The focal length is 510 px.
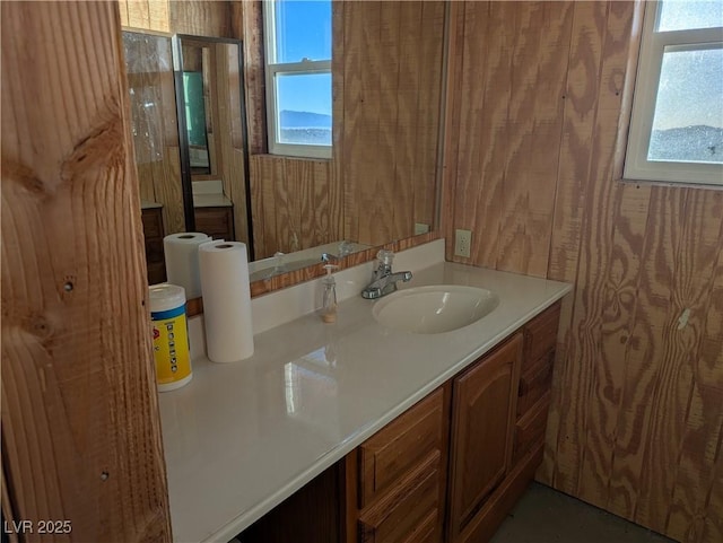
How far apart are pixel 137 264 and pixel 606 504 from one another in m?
2.04

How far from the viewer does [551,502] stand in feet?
6.51

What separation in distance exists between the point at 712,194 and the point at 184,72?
1.49 m

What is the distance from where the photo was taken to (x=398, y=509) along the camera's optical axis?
1.14 metres

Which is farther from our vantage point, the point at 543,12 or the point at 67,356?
the point at 543,12

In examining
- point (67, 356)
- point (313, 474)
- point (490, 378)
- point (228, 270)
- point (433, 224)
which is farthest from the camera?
point (433, 224)

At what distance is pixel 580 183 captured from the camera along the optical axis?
1735 mm

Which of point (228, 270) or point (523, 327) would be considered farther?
point (523, 327)

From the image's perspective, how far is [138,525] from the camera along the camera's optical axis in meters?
0.52

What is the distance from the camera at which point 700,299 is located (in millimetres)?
1591

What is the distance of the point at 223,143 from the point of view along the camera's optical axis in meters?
1.31

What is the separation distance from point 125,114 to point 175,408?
2.42ft

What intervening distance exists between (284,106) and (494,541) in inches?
63.6

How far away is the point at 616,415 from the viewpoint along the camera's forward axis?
1830mm

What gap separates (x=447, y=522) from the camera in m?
1.39

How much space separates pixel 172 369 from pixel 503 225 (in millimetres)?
1319

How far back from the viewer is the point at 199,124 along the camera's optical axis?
123cm

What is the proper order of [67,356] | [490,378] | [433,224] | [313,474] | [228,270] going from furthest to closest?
[433,224], [490,378], [228,270], [313,474], [67,356]

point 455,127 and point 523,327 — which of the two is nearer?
point 523,327

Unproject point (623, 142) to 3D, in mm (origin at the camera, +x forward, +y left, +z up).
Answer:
(1665, -847, 417)

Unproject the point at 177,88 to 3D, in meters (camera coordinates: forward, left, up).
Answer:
(1.17, 0.42, 0.42)

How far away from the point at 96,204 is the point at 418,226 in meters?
1.65

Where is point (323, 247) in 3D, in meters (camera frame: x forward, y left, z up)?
(1.64, 0.12, 0.08)
